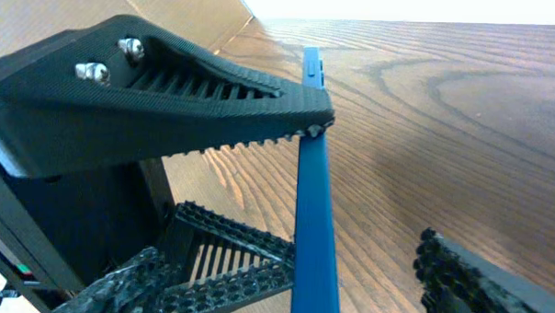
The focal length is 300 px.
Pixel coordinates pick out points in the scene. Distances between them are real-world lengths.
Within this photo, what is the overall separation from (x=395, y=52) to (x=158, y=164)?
1.172ft

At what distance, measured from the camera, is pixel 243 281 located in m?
0.126

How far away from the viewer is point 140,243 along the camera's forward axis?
0.130 metres

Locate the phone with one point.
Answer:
[315,195]

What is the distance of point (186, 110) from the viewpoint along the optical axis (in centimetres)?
6.7

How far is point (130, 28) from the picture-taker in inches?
3.52

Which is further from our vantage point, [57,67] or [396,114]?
[396,114]

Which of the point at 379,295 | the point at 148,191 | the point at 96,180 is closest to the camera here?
the point at 96,180

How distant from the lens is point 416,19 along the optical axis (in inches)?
15.96

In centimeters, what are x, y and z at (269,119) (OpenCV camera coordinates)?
(-0.2, -0.9, 7.4)

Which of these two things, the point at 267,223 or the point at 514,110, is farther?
the point at 267,223

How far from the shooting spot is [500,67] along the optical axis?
0.952ft

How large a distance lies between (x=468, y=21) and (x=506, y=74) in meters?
0.107

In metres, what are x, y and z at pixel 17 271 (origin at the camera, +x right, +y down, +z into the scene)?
(-0.073, 0.032, 0.083)

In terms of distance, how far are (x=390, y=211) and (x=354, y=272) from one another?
0.064 m

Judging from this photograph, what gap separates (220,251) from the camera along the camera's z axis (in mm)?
147

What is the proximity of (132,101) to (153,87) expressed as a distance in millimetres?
26

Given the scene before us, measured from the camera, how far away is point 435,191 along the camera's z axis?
0.255 meters
